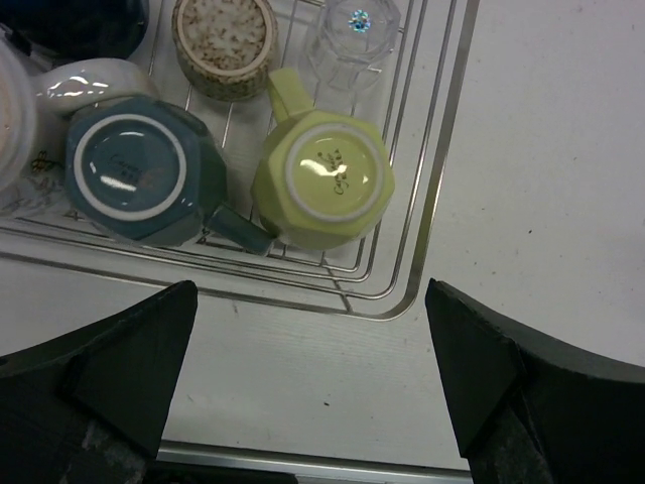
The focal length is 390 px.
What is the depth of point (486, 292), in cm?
35.6
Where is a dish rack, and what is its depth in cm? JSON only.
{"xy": [368, 279], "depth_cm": 33.6}
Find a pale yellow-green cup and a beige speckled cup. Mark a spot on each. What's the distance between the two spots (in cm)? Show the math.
Pale yellow-green cup: pixel (324, 184), depth: about 18.5 cm
Beige speckled cup: pixel (225, 37), depth: about 24.2 cm
Difference across the image: about 11.8 cm
Depth difference = 24.2 - 18.5 = 5.7 cm
Distance = sqrt(difference across the image^2 + depth difference^2) = sqrt(11.8^2 + 5.7^2) = 13.1 cm
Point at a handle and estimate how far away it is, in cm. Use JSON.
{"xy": [289, 98], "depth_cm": 21.9}
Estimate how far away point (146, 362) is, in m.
0.11
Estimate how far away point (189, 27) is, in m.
0.24
